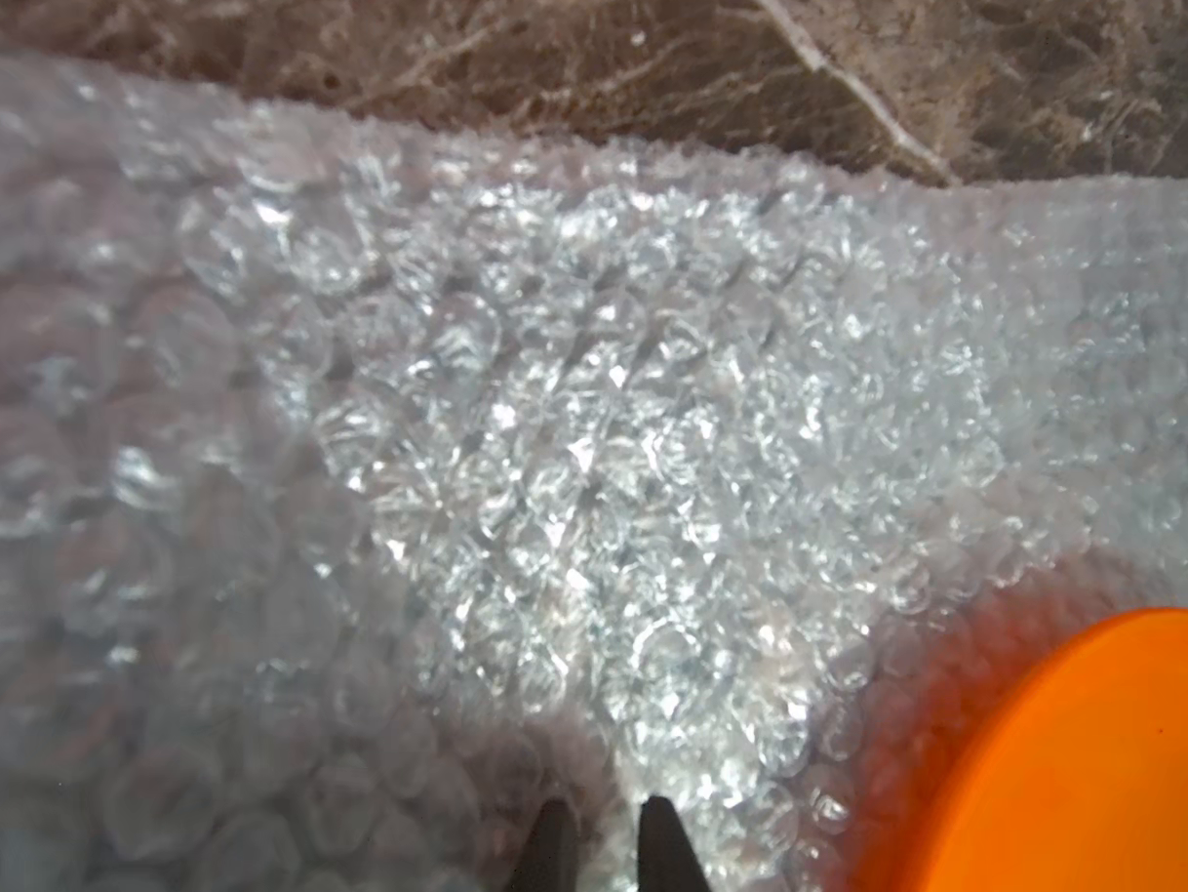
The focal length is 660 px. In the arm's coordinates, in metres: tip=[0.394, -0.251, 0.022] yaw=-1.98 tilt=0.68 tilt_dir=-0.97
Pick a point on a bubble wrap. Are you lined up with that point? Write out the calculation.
Bubble wrap: pixel (296, 484)
Where the gripper would land, going straight down: (587, 816)
Offset right in the image ~ -0.042 m
Offset up in the image ~ 0.047 m
Image right, in the arm's axes = (cos(yaw), sin(yaw)) = (cos(-1.98), sin(-1.98)) = (-0.398, -0.917)
Image up, in the arm's axes = (-sin(yaw), cos(yaw)) = (0.917, -0.398)
Move = offset right * image right + offset up * image up = -0.042 * (-0.398, -0.917) + 0.047 * (0.917, -0.398) = (0.060, 0.020) m
Target = tip + move = (0.394, -0.251) + (0.060, 0.020) = (0.454, -0.231) m
Distance to move = sqrt(0.060**2 + 0.020**2) = 0.063 m
Lined up (within 0.02 m)? 0.063 >= 0.02, so no
